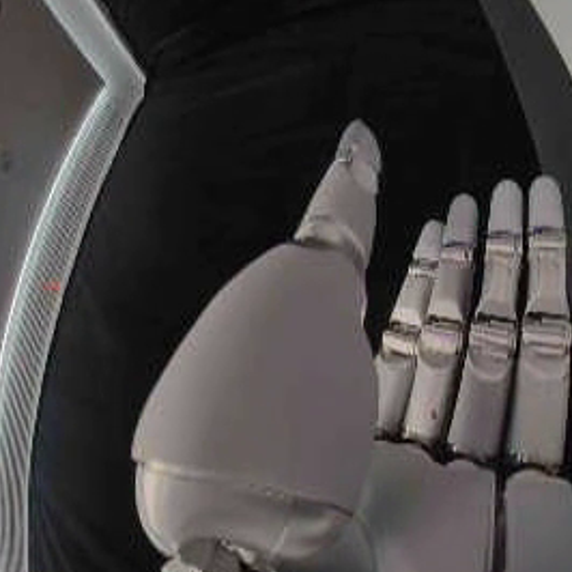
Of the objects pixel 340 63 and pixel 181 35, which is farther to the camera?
pixel 181 35

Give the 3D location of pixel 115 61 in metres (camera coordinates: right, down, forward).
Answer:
(-0.978, -0.947, 1.300)

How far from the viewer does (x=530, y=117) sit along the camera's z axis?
24.9 cm

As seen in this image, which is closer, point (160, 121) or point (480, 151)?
point (480, 151)

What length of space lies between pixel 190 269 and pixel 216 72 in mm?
784

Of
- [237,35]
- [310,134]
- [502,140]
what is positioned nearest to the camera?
[502,140]

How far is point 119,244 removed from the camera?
43.97 inches

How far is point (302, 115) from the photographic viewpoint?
884mm

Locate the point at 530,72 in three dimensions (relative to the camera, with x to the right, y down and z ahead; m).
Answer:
(0.285, -0.209, 0.231)

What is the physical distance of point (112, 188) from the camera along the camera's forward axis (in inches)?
50.39

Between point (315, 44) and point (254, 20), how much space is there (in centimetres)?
40.3

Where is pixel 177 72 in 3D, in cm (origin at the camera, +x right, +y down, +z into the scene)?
(-60.8, -88.7, 136.0)

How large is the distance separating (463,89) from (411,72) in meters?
0.171

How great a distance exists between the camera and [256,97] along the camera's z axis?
1005 millimetres

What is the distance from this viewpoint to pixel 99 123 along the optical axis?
1311mm

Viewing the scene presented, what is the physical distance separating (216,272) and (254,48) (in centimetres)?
83.5

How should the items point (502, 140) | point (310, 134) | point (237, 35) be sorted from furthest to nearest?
1. point (237, 35)
2. point (310, 134)
3. point (502, 140)

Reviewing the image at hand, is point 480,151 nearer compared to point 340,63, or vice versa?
point 480,151

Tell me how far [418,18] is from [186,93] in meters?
1.037

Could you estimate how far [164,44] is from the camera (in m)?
1.337

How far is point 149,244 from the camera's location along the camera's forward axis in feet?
3.356

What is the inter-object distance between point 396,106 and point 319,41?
44.5 cm

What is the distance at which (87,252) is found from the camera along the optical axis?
1.230 m
